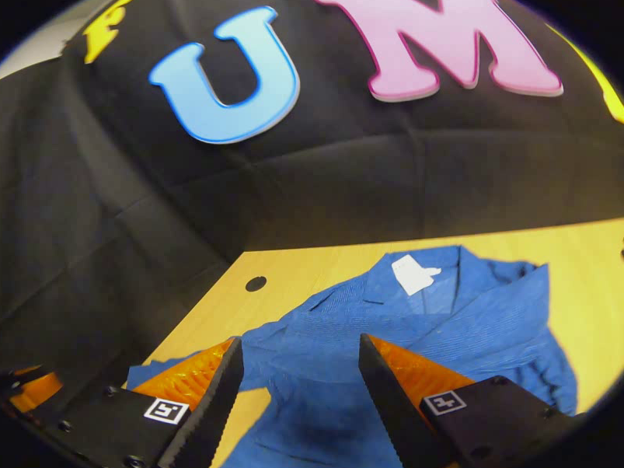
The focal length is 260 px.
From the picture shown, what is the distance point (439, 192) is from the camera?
1.388 ft

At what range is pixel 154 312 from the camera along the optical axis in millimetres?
725

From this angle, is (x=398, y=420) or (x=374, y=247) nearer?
(x=398, y=420)

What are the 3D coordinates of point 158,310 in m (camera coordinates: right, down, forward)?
(-0.550, 0.312, 0.731)

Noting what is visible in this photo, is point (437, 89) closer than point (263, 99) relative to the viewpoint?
Yes

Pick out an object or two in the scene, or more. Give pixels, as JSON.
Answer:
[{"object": "table", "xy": [600, 299]}]

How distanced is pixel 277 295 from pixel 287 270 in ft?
0.299

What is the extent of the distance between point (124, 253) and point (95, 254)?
0.445 feet

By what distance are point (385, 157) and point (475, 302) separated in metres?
0.312

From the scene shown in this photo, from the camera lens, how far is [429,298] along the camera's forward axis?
350 millimetres

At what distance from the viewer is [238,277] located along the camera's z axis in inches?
24.40

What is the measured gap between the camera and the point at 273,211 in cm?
57.9

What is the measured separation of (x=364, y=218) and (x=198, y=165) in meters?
0.411

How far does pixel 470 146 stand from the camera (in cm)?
34.1

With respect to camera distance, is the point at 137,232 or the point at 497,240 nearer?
the point at 497,240

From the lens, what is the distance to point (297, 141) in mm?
442

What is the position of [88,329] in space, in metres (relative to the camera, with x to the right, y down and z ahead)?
(-0.781, 0.378, 0.544)

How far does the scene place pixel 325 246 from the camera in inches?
24.00
